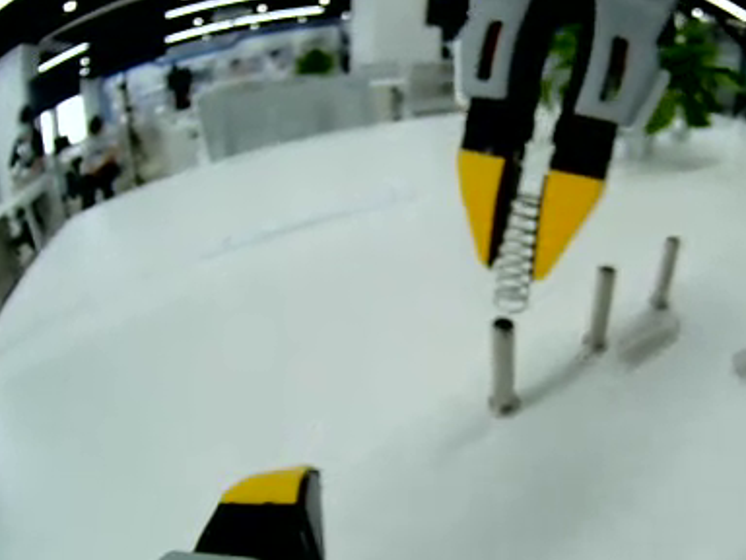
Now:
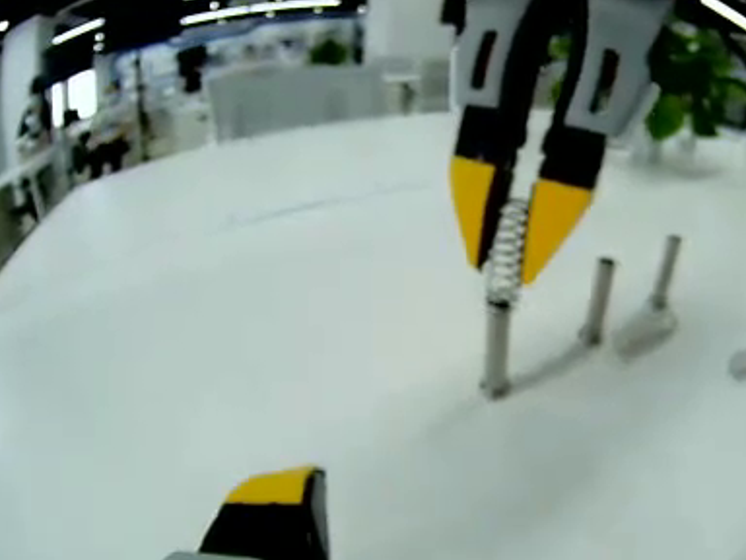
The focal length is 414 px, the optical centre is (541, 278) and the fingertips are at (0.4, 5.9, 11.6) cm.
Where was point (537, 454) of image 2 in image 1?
[547, 467]
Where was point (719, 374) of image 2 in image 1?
[723, 373]
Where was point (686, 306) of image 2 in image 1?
[688, 305]
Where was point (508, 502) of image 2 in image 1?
[520, 517]
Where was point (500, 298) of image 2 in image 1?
[503, 317]
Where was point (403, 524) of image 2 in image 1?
[416, 542]
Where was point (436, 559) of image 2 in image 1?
out of view
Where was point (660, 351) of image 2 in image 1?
[664, 354]
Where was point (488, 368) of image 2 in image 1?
[495, 384]
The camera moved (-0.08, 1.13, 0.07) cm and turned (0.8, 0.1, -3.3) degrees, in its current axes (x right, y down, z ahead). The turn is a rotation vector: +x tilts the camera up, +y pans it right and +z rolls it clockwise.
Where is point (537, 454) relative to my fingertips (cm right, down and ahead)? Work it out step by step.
In image 1: (547, 467)
Lens distortion: too large to triangulate
Estimated depth ≈ 18.7 cm
Right of the camera ≈ -0.2 cm
Down from the camera ≈ 8.5 cm
From the fingertips = (right, down, depth) - fingertips = (-0.2, 8.5, 18.7) - (0.4, 5.9, 11.6) = (-0.6, 2.6, 7.1) cm
Would the fingertips close on that exact spot? no
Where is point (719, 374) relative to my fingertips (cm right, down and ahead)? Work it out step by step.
In image 1: (723, 373)
Lens distortion: too large to triangulate
Estimated depth ≈ 24.9 cm
Right of the camera ≈ 11.7 cm
Down from the camera ≈ 6.3 cm
From the fingertips = (right, down, depth) - fingertips = (11.7, 6.3, 24.9) - (0.4, 5.9, 11.6) = (11.3, 0.4, 13.3) cm
Would the fingertips close on that exact spot? no
